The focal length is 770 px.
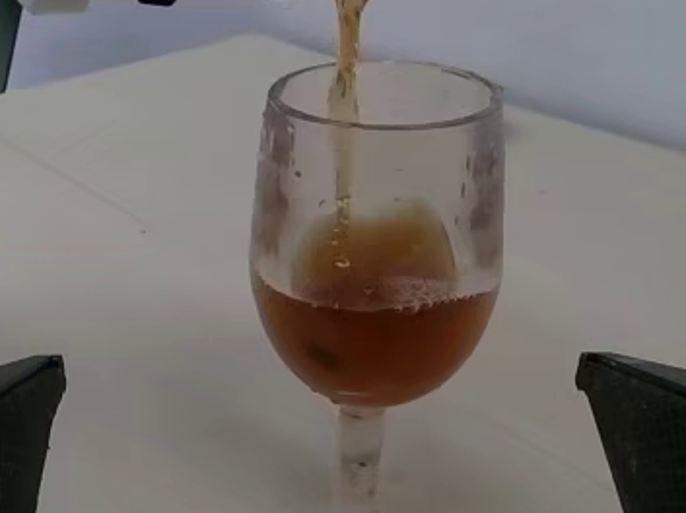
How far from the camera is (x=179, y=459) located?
0.307m

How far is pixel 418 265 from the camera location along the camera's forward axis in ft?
0.635

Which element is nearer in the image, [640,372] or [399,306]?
[640,372]

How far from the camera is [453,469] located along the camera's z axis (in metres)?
0.312

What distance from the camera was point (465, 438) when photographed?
1.074 feet

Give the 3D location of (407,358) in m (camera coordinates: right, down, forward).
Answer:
(0.016, 0.027, 0.203)

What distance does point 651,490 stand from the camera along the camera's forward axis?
0.296 ft

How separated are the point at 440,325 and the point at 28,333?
0.259 metres

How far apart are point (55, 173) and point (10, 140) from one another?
0.290 feet

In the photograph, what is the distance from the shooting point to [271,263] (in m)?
0.205

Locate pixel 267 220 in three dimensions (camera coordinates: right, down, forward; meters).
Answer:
(-0.020, -0.009, 0.203)

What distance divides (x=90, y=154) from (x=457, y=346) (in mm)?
460

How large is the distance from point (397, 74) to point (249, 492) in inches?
6.75

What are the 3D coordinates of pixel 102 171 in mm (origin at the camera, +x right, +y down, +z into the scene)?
(-181, -64, 564)

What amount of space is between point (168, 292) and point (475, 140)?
27.0 centimetres

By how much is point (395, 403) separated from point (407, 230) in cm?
5.4

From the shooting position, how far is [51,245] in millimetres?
463

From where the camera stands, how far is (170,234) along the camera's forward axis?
48.3cm

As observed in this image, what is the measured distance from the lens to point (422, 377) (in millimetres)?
209
